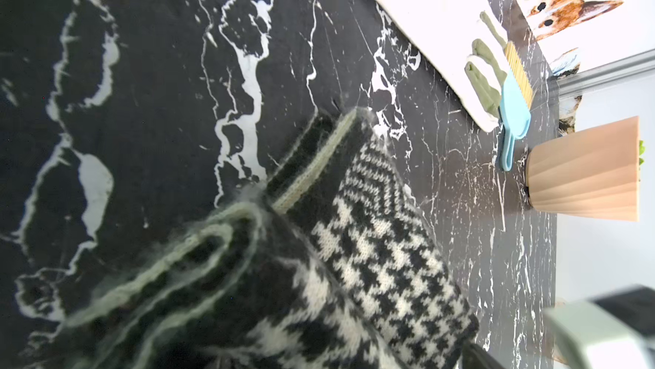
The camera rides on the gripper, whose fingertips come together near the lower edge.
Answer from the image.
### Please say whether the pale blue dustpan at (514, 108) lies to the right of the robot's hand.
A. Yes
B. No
A. Yes

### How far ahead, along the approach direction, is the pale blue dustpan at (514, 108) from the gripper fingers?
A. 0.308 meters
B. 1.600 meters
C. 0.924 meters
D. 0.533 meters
A. 0.308 meters

